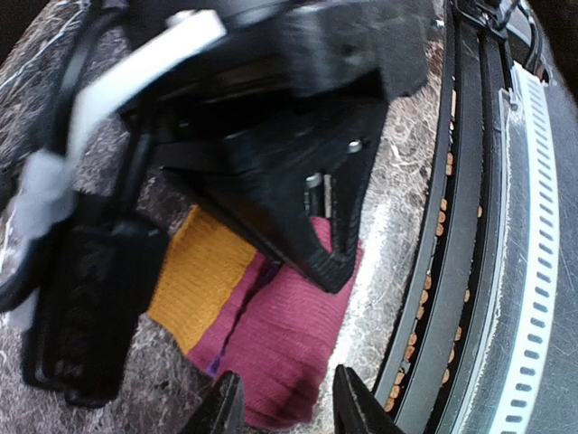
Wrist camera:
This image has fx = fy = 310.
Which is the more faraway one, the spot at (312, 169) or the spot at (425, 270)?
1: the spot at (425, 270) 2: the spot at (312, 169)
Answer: 1: the spot at (425, 270)
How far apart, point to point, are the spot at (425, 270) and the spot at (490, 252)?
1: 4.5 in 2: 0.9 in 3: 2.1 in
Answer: 3: 2.1 in
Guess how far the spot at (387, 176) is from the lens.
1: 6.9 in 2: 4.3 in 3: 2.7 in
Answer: 1: 6.9 in
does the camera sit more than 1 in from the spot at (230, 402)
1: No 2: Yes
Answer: 2: Yes
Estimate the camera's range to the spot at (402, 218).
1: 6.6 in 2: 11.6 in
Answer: 1: 6.6 in
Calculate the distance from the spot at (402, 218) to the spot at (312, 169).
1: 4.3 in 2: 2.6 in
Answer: 1: 4.3 in
